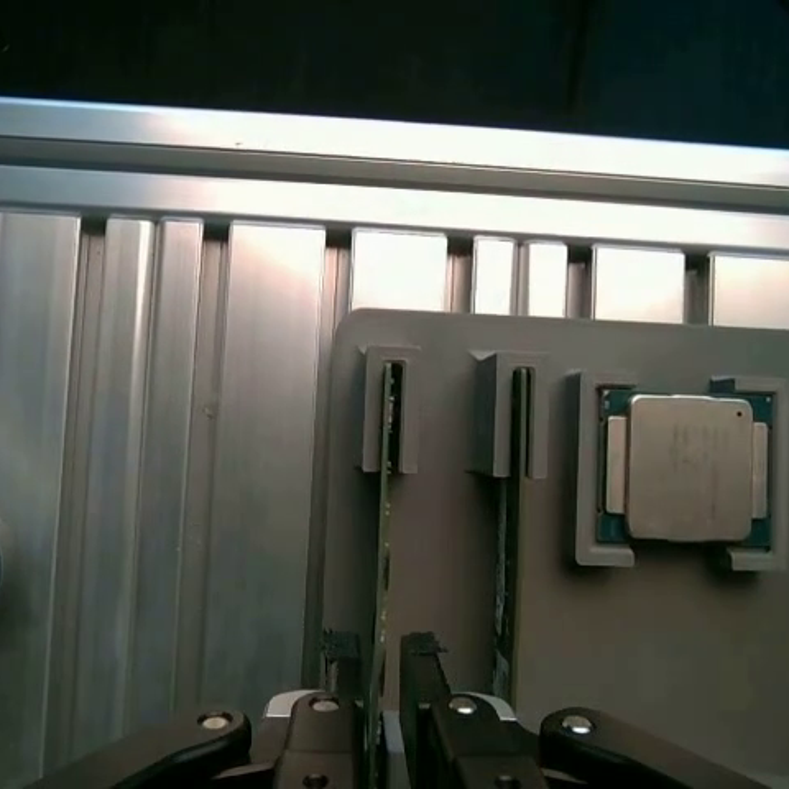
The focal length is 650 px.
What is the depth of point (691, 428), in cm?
18.9
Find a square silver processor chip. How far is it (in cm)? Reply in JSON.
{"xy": [689, 484], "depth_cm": 18.8}
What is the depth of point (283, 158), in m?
0.212
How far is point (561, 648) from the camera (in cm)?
19.8
